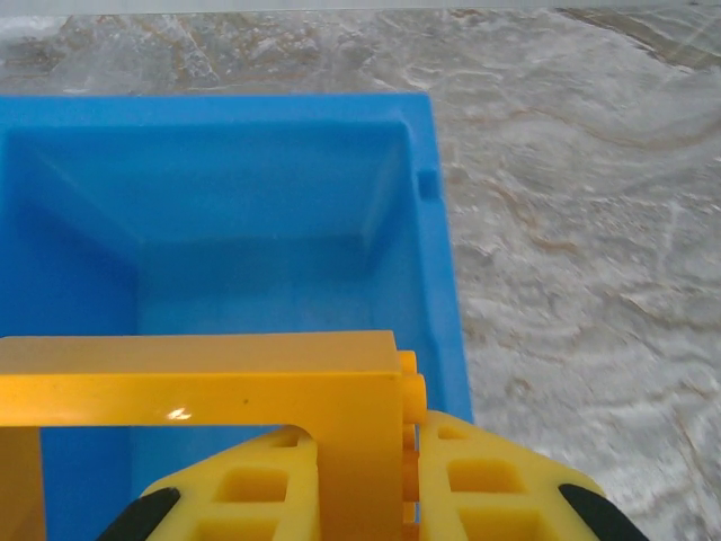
farther from camera: the bright blue three-part plastic tray located at (445, 283) or pixel (632, 340)?
A) the bright blue three-part plastic tray located at (445, 283)
B) pixel (632, 340)
B) pixel (632, 340)

farther from camera: pixel (457, 49) or pixel (92, 165)?
A) pixel (457, 49)
B) pixel (92, 165)
A) pixel (457, 49)

farther from camera: pixel (522, 354) or pixel (477, 467)?
A) pixel (477, 467)
B) pixel (522, 354)
B) pixel (522, 354)

